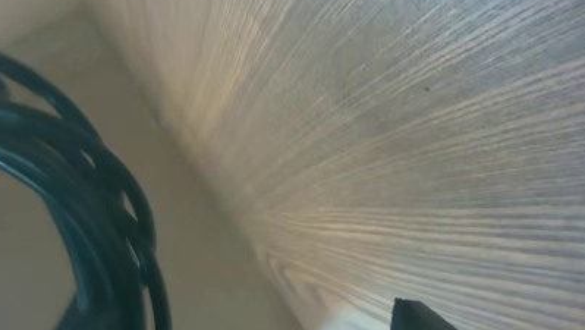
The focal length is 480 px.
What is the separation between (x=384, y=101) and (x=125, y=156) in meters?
0.737

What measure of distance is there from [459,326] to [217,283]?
2.106 feet

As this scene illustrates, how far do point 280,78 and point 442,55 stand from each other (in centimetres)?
14.4

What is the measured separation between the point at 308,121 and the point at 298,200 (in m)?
0.141

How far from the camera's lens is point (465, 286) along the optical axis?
0.868 ft

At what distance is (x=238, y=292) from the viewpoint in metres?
0.895

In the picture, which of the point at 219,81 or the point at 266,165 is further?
the point at 266,165

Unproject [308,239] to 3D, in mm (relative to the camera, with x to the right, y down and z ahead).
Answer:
(15, 75, 485)

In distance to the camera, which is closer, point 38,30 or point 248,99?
point 248,99

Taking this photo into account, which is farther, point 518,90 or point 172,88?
point 172,88

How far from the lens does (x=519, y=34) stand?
140 mm

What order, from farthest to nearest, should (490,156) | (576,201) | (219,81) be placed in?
(219,81) → (490,156) → (576,201)

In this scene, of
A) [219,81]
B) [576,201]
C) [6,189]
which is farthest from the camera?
[6,189]

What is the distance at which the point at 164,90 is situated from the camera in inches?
25.94

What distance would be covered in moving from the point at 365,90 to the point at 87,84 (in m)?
0.766

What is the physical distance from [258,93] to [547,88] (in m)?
0.230

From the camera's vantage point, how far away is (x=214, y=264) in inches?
34.95

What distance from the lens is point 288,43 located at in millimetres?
262

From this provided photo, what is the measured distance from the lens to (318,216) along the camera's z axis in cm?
40.8

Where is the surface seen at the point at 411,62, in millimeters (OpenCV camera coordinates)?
(46, -40, 188)

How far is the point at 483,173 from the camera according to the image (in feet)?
0.633

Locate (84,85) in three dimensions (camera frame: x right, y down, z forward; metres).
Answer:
(-0.389, -0.148, 0.857)

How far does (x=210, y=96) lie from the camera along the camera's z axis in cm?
46.8
